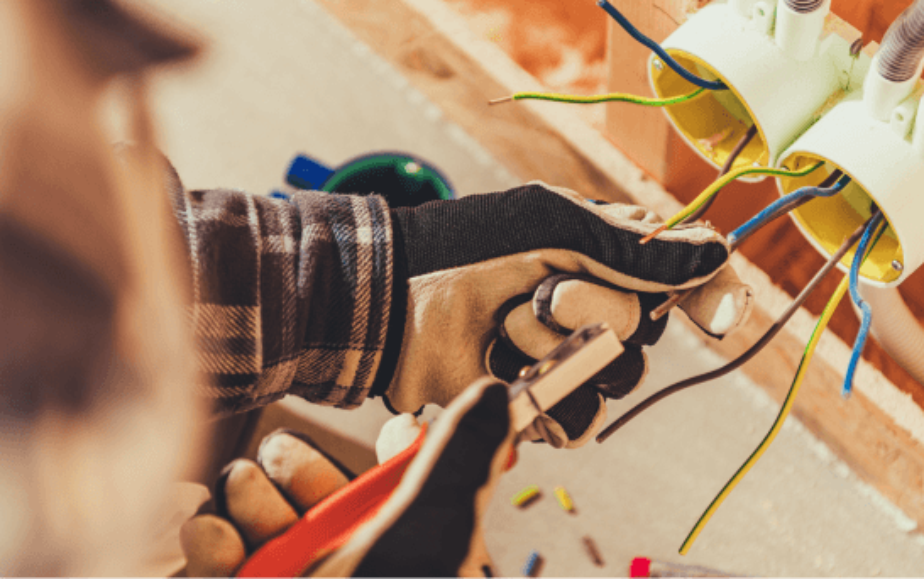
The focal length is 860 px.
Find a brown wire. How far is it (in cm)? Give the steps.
Pixel: (750, 352)
Edges: (598, 441), (869, 220)
Apparent size = sqrt((869 - 598)**2 + (441 - 220)**2) = 350 px
True size ~ 16.8 cm
Depth = focal length * true size / apparent size = 860 * 16.8 / 350 = 41.3 cm
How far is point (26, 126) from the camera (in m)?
0.216
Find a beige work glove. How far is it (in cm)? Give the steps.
Pixel: (539, 293)
Edges: (393, 314), (731, 273)
Apparent size = sqrt((731 - 393)**2 + (314 - 273)**2) = 340 px
True size ~ 16.6 cm
Depth = focal length * true size / apparent size = 860 * 16.6 / 340 = 42.0 cm
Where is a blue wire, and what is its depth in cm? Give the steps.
Pixel: (860, 303)
Edges: (848, 397), (877, 212)
Apparent size = sqrt((877 - 848)**2 + (397 - 212)**2) = 187 px
True size ~ 8.3 cm
Depth = focal length * true size / apparent size = 860 * 8.3 / 187 = 38.2 cm
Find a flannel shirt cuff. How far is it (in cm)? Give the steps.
Pixel: (286, 295)
Edges: (263, 197), (313, 402)
Apparent size = sqrt((313 - 263)**2 + (402 - 197)**2) = 211 px
True size ~ 9.6 cm
Depth = focal length * true size / apparent size = 860 * 9.6 / 211 = 39.1 cm
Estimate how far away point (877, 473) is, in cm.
52.5
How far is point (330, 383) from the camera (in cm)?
43.1
